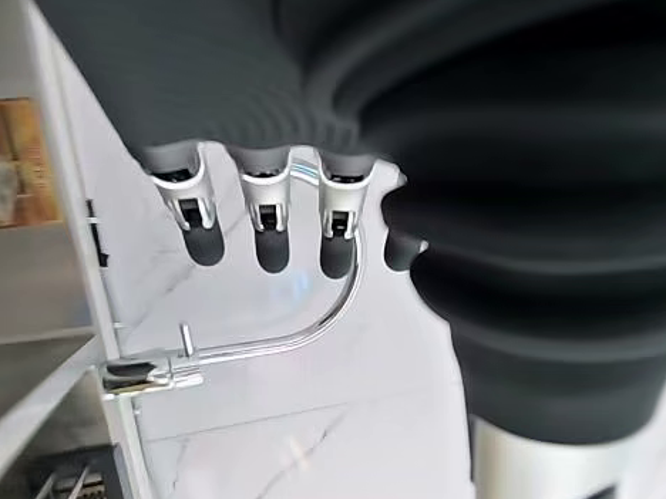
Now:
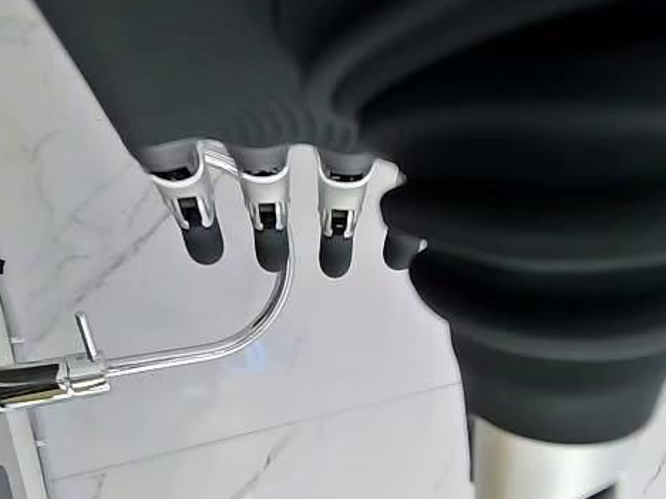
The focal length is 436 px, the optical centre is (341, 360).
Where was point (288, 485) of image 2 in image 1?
[340, 457]
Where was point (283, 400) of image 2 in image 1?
[341, 383]
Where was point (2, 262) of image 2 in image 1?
[106, 256]
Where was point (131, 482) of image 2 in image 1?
[209, 447]
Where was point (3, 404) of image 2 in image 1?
[118, 392]
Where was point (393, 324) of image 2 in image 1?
hidden
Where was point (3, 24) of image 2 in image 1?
hidden
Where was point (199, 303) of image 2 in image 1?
[272, 294]
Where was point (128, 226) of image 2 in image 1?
hidden
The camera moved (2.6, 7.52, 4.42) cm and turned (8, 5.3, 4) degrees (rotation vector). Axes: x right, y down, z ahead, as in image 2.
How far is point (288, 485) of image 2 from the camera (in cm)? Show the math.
Same point in image 1: (340, 457)
Lens distortion: small
Corrected for the turn = (340, 457) rotated by (-8, -5.3, -4) degrees = (308, 525)
Parallax in y = 525 − 485 = 40 px
Pixels from centre = 525 − 360 = 165 px
Depth = (focal length × move down − pixels from centre × move ahead) / parallax = (436 × 7.52 − 165 × 4.42) / 40 = (3278.72 − 729.3) / 40 = 2549.42 / 40 = 63.7 cm
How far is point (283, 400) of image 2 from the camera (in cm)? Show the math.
Same point in image 1: (341, 383)
Lens distortion: small
Corrected for the turn = (341, 383) rotated by (-8, -5.3, -4) degrees = (304, 446)
Parallax in y = 446 − 400 = 46 px
Pixels from centre = 446 − 360 = 86 px
Depth = (focal length × move down − pixels from centre × move ahead) / parallax = (436 × 7.52 − 86 × 4.42) / 46 = (3278.72 − 380.12) / 46 = 2898.6 / 46 = 63.0 cm
